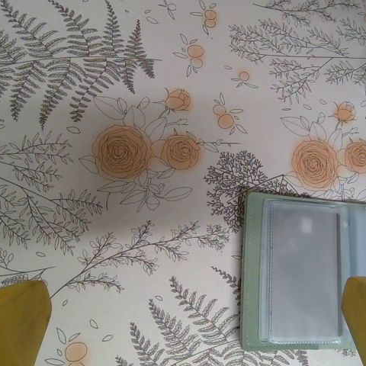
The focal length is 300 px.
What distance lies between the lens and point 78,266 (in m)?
0.190

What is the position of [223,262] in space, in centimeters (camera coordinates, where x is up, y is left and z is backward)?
(-5.5, -2.8, -20.5)

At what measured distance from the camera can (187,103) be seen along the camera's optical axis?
0.730ft

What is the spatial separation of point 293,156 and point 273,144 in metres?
0.019

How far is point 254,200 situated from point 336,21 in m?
0.186

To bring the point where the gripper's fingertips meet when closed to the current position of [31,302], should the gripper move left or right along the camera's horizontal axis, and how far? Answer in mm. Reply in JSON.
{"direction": "left", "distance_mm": 48}

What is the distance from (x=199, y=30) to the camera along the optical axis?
0.236 metres

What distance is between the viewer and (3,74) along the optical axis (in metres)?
0.206

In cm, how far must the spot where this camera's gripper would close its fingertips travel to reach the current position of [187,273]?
10.9

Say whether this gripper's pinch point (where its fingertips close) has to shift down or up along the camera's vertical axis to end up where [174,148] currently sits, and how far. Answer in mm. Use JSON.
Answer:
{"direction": "up", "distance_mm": 59}

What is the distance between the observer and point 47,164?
0.654ft

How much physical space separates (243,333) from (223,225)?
71mm

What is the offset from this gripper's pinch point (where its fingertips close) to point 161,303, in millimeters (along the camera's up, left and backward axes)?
(-44, 18, -100)

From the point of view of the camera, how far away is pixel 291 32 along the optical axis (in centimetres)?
24.9

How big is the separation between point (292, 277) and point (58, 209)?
0.163 metres

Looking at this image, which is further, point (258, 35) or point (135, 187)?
point (258, 35)

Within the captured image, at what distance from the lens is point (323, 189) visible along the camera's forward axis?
22.7 cm

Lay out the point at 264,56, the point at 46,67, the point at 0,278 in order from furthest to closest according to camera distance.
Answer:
the point at 264,56 > the point at 46,67 > the point at 0,278

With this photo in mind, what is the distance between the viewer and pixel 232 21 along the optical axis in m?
0.242

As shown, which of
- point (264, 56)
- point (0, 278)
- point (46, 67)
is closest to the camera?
point (0, 278)

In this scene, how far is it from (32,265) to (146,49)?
172 millimetres

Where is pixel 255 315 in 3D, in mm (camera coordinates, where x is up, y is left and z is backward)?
(-88, -48, -194)

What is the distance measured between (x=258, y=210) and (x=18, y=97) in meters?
0.182

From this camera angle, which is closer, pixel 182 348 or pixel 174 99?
pixel 182 348

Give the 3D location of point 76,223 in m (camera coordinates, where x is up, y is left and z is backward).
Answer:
(-0.027, 0.069, -0.195)

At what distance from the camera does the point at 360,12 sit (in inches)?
10.44

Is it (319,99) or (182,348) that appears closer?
(182,348)
